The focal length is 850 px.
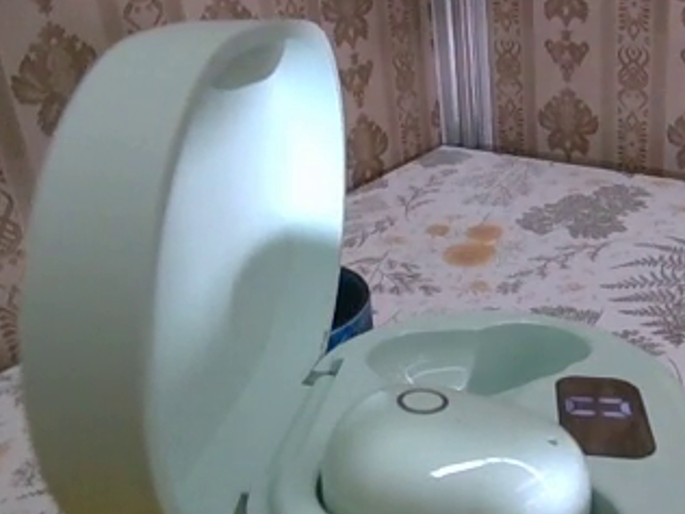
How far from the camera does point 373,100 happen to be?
2.676 feet

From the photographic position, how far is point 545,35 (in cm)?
81.9

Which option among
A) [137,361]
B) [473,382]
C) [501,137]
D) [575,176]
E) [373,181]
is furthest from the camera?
[501,137]

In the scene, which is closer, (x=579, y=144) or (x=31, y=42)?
(x=31, y=42)

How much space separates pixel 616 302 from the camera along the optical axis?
1.773 feet

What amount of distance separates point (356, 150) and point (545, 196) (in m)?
0.189

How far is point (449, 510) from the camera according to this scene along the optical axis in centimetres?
6.0

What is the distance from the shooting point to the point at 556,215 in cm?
68.2

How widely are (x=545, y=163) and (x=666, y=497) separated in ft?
2.517

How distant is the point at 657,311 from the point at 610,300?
0.034m

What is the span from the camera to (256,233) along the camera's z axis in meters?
0.089

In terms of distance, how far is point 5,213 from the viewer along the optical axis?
56.9 centimetres

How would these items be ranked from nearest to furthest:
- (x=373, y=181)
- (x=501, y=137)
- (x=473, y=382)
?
(x=473, y=382)
(x=373, y=181)
(x=501, y=137)

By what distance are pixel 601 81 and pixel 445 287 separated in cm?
33.2

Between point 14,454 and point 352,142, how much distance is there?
425mm

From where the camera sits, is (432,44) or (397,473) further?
(432,44)

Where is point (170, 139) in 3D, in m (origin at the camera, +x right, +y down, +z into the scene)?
(-0.010, -0.007, 0.053)

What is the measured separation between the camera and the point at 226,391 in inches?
3.22

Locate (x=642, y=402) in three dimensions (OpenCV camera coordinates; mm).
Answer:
(28, 14, 77)

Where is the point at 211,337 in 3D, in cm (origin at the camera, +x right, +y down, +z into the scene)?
(-1.1, 0.7, 7.9)

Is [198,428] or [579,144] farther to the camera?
[579,144]

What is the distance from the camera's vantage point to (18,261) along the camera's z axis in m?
0.581
